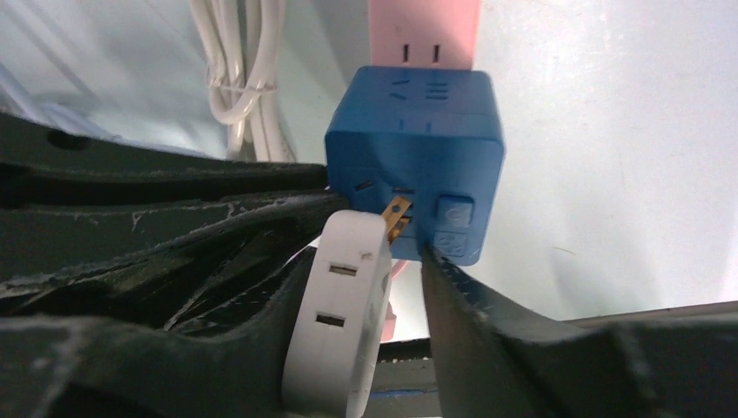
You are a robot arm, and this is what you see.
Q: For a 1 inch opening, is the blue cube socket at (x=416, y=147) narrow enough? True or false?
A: False
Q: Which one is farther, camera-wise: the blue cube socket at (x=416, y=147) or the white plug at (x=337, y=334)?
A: The blue cube socket
